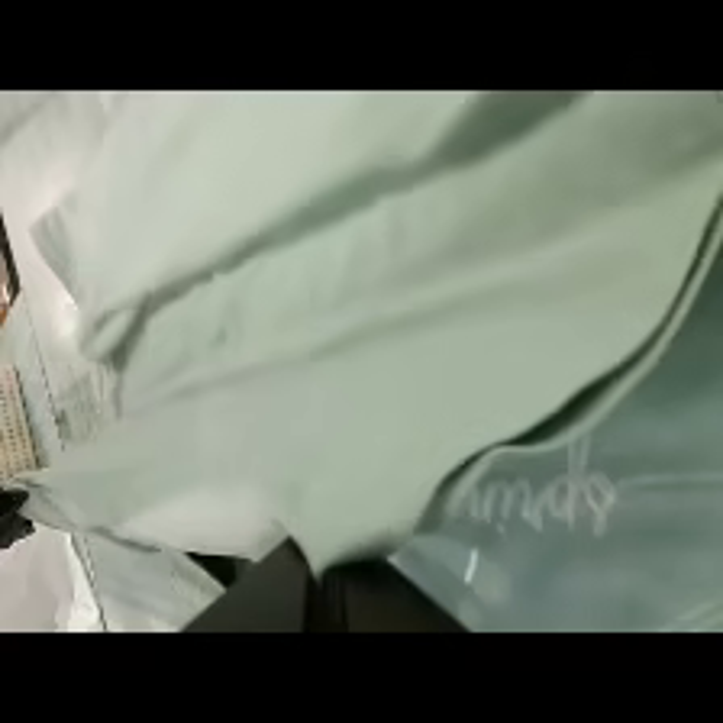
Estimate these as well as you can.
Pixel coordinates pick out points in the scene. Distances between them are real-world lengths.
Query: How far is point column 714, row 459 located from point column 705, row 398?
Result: 1.8 cm.
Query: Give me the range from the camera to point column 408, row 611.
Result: 13.9 cm.
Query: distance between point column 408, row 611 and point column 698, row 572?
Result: 12.6 cm.
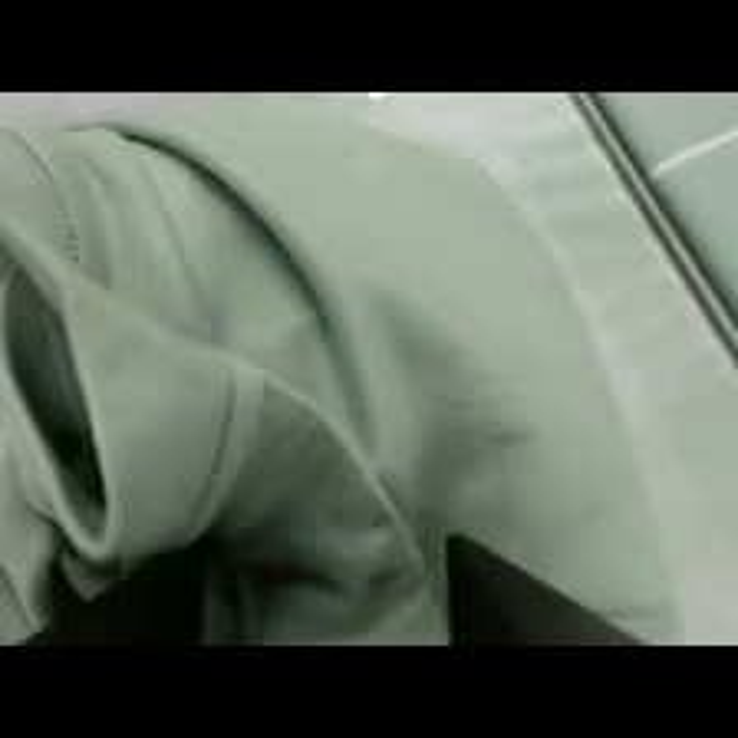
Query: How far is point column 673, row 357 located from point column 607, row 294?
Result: 2.4 cm.
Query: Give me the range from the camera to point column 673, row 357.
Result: 19.9 cm.
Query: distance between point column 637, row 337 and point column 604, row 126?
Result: 6.1 cm.
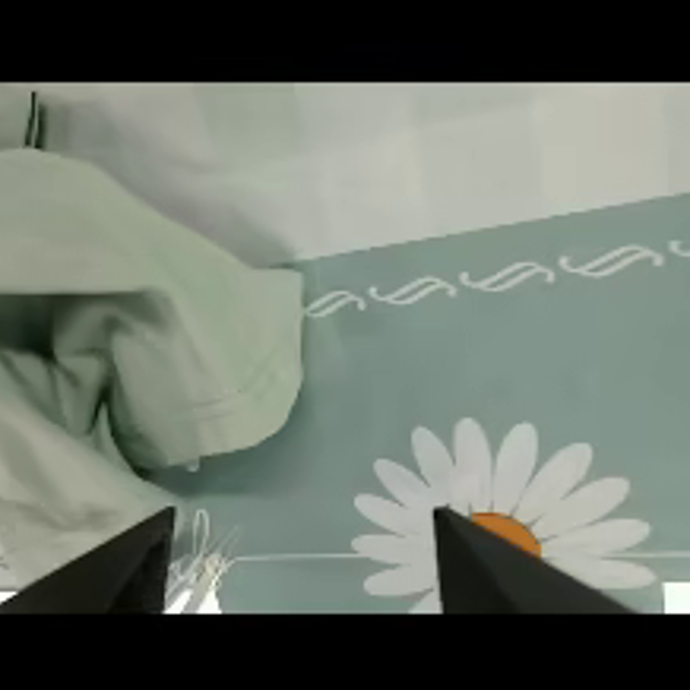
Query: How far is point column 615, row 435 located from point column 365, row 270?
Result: 11.5 cm.
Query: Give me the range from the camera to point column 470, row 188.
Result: 27.3 cm.
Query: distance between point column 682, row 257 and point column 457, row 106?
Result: 9.4 cm.
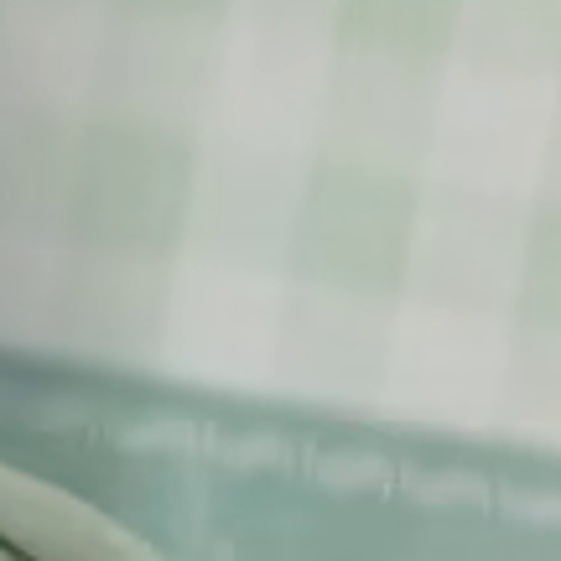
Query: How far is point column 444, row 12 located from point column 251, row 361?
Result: 14.1 cm.
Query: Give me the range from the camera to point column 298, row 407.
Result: 42.8 cm.
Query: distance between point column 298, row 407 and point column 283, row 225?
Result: 6.5 cm.
